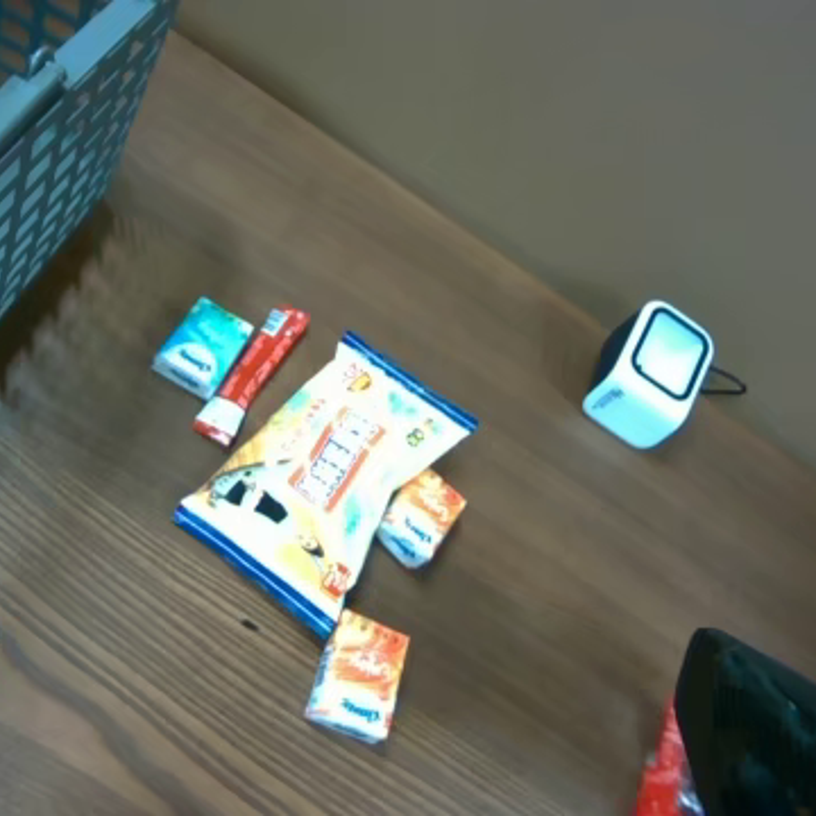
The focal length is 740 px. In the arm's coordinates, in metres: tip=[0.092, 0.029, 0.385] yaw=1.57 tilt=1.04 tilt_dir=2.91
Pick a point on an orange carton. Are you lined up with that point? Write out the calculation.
Orange carton: pixel (363, 658)
Where the gripper would land, going straight down: (47, 808)
Offset right in the picture ≈ 0.188 m
Offset up in the picture ≈ 0.095 m
Picture right, in the arm's axes = (cos(yaw), sin(yaw)) = (cos(1.57), sin(1.57)) = (0.001, 1.000)
Picture up, in the arm's axes = (-sin(yaw), cos(yaw)) = (-1.000, 0.001)
Move = offset right * picture right + offset up * picture up = 0.188 * (0.001, 1.000) + 0.095 * (-1.000, 0.001) = (-0.095, 0.188) m
Target = tip + move = (0.092, 0.029) + (-0.095, 0.188) = (-0.003, 0.217) m
Distance to move = sqrt((-0.095)^2 + 0.188^2) = 0.211 m
Lined up (within 0.02 m)? 0.211 >= 0.02, so no
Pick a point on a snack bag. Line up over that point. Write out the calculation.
Snack bag: pixel (289, 508)
Where the gripper would land, going straight down: (47, 808)
Offset right in the picture ≈ 0.132 m
Offset up in the picture ≈ 0.197 m
Picture right, in the arm's axes = (cos(yaw), sin(yaw)) = (cos(1.57), sin(1.57)) = (0.001, 1.000)
Picture up, in the arm's axes = (-sin(yaw), cos(yaw)) = (-1.000, 0.001)
Move = offset right * picture right + offset up * picture up = 0.132 * (0.001, 1.000) + 0.197 * (-1.000, 0.001) = (-0.197, 0.132) m
Target = tip + move = (0.092, 0.029) + (-0.197, 0.132) = (-0.105, 0.161) m
Distance to move = sqrt((-0.197)^2 + 0.132^2) = 0.237 m
Lined up already (within 0.02 m)? 0.237 >= 0.02, so no
